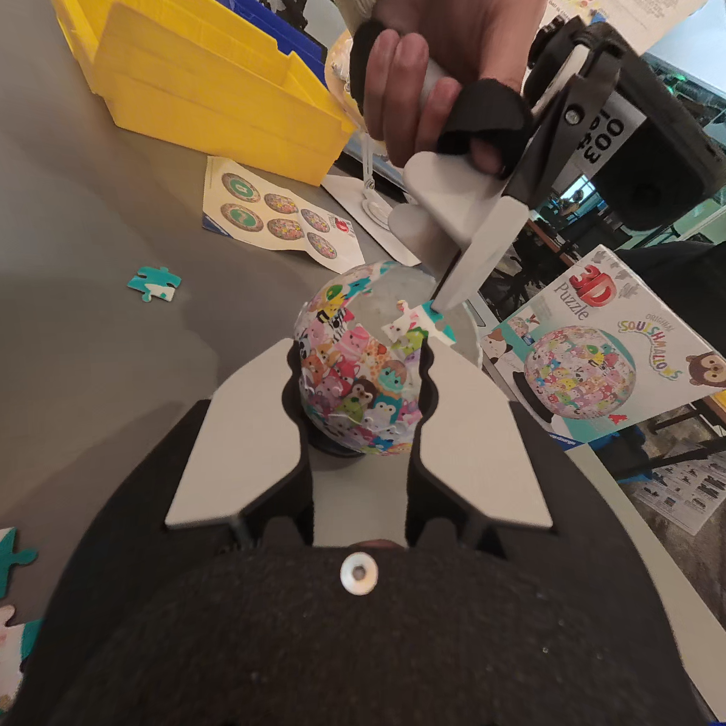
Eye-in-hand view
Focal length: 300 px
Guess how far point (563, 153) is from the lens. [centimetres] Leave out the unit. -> 12.6
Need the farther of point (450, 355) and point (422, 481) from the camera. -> point (450, 355)
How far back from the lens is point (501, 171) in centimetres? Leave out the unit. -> 13.9
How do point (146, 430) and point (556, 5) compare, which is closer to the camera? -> point (146, 430)
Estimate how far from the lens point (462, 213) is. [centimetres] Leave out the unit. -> 13.9
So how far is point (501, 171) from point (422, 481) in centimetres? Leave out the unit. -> 14.2
